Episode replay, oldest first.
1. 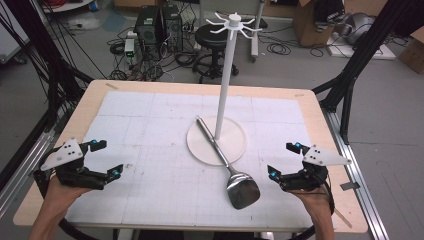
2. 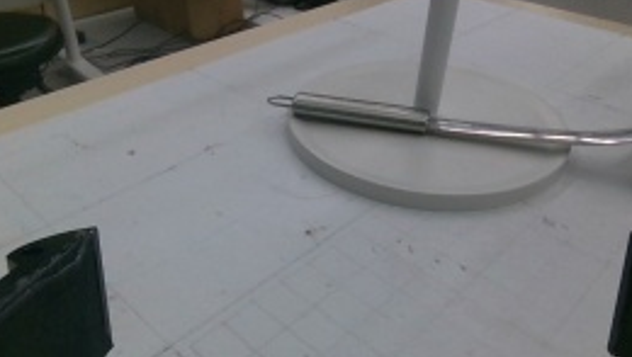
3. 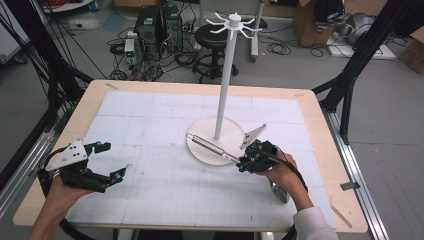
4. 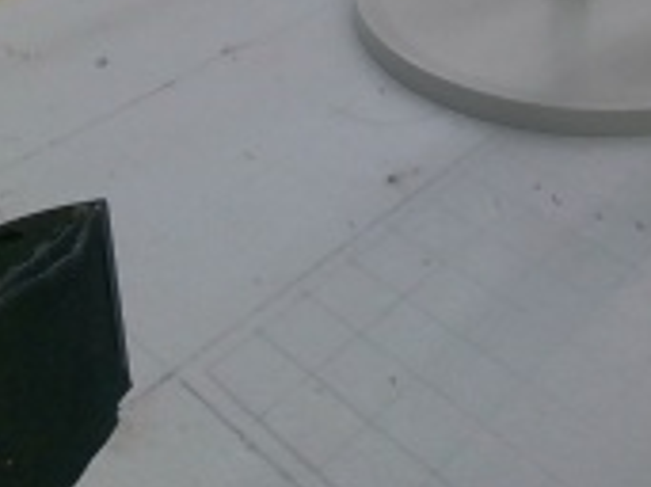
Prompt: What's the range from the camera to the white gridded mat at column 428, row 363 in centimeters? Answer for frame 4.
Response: 24.5 centimetres

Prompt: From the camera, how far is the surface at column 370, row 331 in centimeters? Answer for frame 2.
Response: 25.3 centimetres

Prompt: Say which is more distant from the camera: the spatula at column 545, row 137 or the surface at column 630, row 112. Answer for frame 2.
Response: the surface at column 630, row 112

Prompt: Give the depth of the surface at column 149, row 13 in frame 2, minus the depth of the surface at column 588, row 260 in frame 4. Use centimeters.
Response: 215.5 centimetres

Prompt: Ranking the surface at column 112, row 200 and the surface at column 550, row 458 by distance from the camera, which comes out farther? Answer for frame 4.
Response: the surface at column 112, row 200

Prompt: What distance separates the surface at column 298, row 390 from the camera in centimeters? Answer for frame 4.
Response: 24.3 centimetres

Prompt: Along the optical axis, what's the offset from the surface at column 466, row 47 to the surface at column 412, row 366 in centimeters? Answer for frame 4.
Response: -10.2 centimetres

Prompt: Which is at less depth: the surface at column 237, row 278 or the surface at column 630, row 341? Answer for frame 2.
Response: the surface at column 630, row 341

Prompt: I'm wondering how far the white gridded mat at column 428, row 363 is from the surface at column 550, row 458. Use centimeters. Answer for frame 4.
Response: 4.5 centimetres

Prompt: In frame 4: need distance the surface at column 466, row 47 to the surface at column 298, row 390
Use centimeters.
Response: 17.6 centimetres

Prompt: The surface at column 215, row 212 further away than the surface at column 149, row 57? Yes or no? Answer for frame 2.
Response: no

